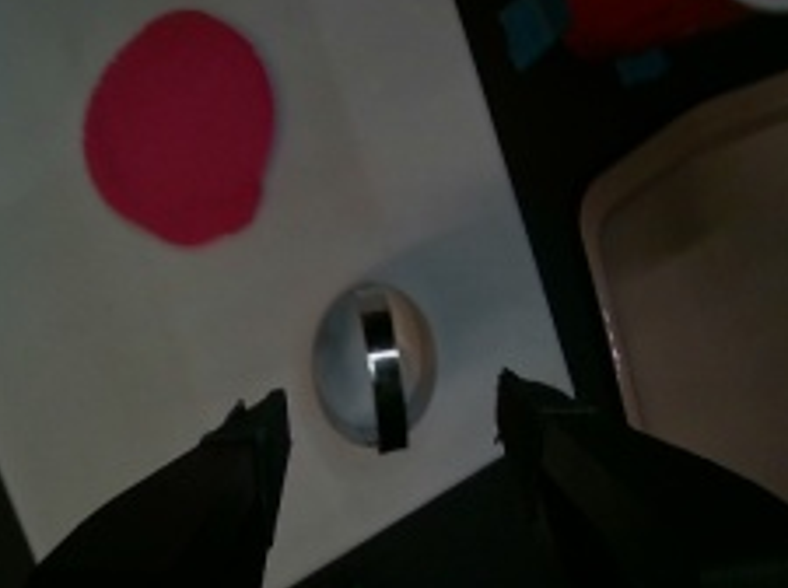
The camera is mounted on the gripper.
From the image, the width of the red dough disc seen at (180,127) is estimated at 8.6 cm.
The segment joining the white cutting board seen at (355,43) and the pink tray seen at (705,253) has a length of 19.8 cm.
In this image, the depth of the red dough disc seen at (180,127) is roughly 25.4 cm.
